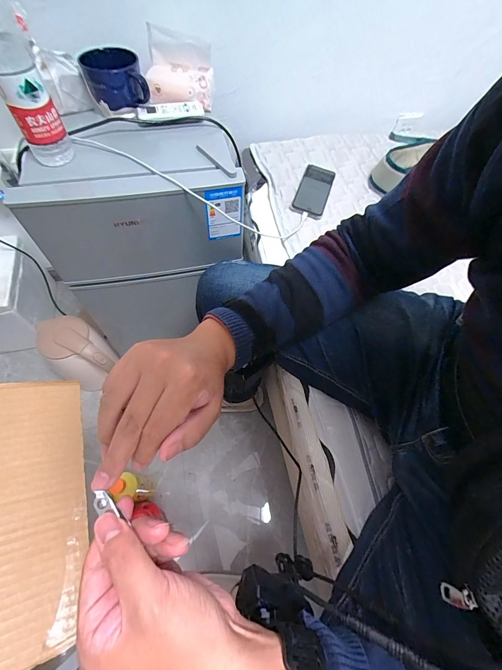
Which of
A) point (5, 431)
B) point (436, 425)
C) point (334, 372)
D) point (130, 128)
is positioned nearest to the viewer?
point (5, 431)

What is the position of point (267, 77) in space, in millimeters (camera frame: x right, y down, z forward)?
(49, -740, 860)

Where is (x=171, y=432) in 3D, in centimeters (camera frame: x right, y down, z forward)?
(-6.4, 7.9, 24.0)

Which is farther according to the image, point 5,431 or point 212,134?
point 212,134

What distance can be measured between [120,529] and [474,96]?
4.696 ft

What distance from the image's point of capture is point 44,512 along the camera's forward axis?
0.932ft

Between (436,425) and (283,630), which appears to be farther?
(436,425)

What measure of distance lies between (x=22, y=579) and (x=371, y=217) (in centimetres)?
49.6

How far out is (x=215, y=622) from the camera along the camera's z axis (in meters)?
0.204

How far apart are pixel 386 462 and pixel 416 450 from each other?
0.300 feet

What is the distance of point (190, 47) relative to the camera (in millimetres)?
581

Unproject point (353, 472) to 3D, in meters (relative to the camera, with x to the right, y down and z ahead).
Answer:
(0.158, 0.212, 0.461)

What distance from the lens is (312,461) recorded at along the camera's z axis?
0.498 meters

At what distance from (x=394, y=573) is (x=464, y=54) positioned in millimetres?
1302

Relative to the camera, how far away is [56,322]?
2.705 ft

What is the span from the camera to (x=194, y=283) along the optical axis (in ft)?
2.954

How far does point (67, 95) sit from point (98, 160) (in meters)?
0.193

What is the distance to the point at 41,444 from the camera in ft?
1.021

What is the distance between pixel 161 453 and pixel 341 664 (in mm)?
202

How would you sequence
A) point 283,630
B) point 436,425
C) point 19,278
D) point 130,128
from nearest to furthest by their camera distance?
1. point 283,630
2. point 436,425
3. point 130,128
4. point 19,278

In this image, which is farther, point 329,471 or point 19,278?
point 19,278

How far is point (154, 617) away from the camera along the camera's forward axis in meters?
0.189

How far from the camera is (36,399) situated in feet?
1.084
